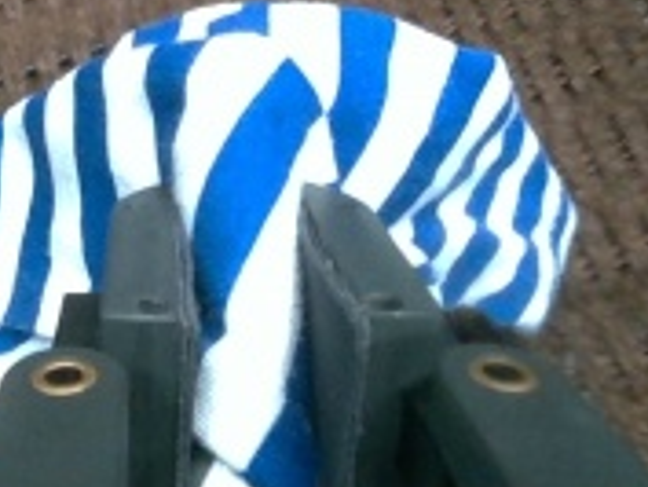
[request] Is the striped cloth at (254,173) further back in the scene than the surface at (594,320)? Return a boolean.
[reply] false
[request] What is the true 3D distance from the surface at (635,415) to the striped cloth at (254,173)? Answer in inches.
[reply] That's roughly 6.1 in.
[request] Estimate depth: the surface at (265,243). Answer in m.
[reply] Depth: 0.094 m.
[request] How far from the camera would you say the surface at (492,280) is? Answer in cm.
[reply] Approximately 12.8 cm.
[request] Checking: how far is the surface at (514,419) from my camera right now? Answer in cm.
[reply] Roughly 7.0 cm from the viewpoint.
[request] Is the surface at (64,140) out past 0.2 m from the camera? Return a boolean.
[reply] false
